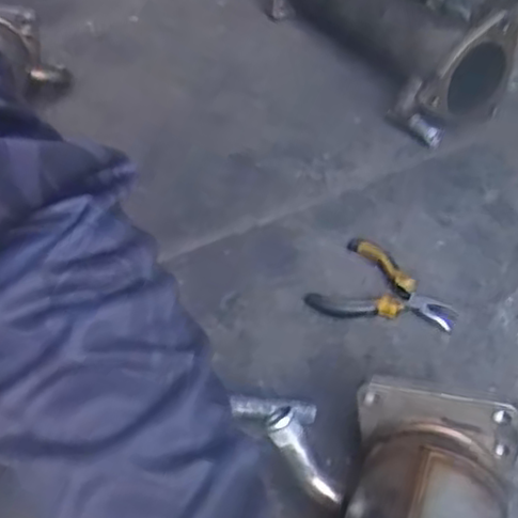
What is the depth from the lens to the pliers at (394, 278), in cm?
61.7
